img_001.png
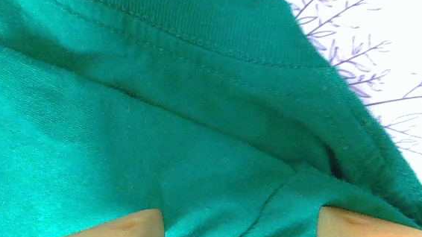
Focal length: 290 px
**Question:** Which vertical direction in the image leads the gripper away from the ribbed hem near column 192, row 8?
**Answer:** down

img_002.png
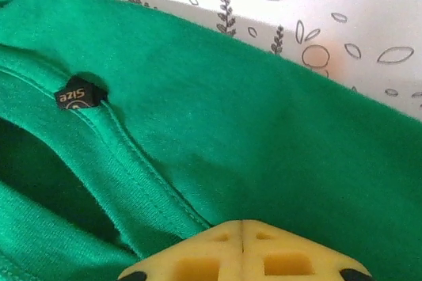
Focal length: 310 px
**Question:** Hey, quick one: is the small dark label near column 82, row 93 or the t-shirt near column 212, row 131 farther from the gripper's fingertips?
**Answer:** small dark label

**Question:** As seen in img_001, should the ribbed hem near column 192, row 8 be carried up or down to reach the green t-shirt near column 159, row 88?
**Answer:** down

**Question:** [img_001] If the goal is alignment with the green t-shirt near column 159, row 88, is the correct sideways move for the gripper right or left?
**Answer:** left

